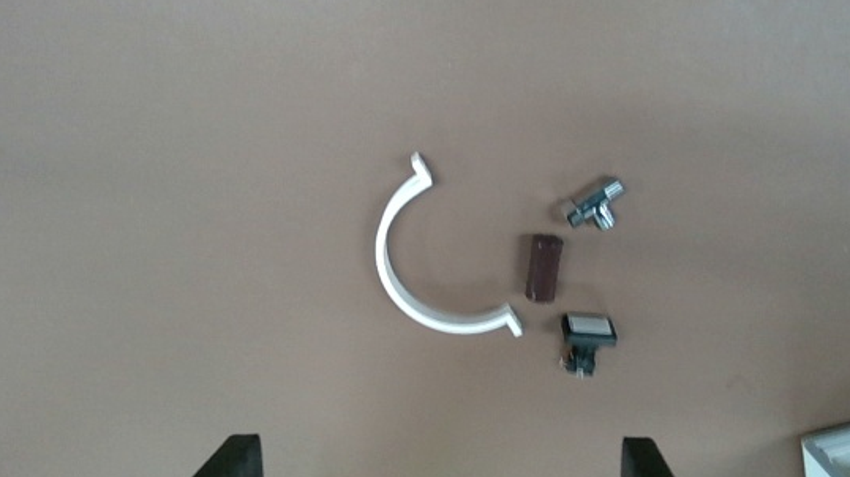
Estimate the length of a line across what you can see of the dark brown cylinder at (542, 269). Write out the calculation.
Physical size ≈ 6.7 cm
Edge pixels: (538, 302), (548, 233)
Size in the image = sqrt((548 - 538)^2 + (302 - 233)^2) = 70 px
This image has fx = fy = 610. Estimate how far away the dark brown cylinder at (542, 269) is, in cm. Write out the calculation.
Distance = focal length * physical size / size in the image = 610 * 6.7 / 70 = 58.4 cm
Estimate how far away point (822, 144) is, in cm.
56.9
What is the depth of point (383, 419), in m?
0.653
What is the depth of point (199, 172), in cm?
55.8
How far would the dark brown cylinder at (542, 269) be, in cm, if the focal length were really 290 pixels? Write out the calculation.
Distance = focal length * physical size / size in the image = 290 * 6.7 / 70 = 27.8 cm
